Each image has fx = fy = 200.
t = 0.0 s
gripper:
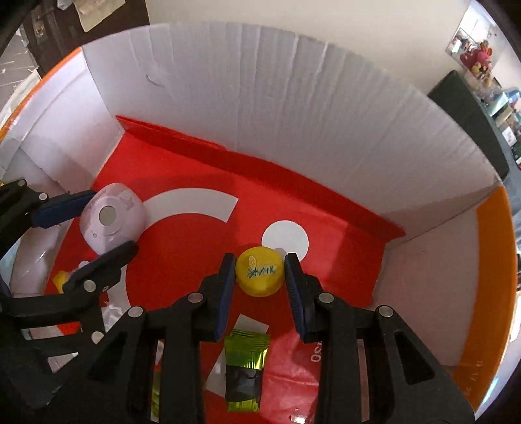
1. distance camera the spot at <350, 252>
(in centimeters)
about 13.8 cm
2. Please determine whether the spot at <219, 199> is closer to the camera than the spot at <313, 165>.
nope
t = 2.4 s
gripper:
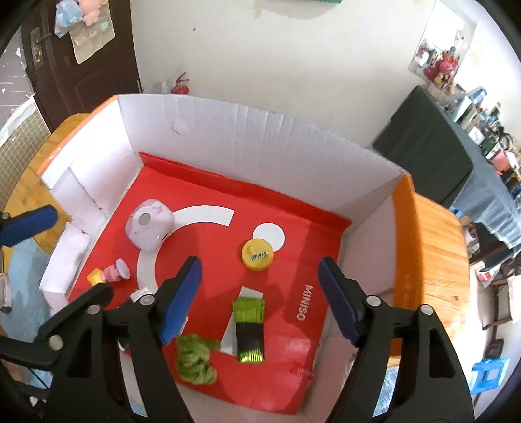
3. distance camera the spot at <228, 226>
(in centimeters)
about 19.4 cm
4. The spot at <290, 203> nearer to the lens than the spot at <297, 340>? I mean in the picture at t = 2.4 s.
nope
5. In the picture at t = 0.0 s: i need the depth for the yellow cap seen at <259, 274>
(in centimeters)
about 10.7 cm
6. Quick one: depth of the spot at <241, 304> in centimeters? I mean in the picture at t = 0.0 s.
about 12.6 cm
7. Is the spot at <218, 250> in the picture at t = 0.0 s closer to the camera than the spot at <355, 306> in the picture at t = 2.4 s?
nope
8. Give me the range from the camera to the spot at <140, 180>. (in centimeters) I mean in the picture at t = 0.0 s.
about 14.5 cm
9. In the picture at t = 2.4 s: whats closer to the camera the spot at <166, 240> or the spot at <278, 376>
the spot at <278, 376>
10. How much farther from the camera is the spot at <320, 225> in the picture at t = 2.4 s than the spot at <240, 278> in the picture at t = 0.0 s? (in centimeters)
9.3 cm
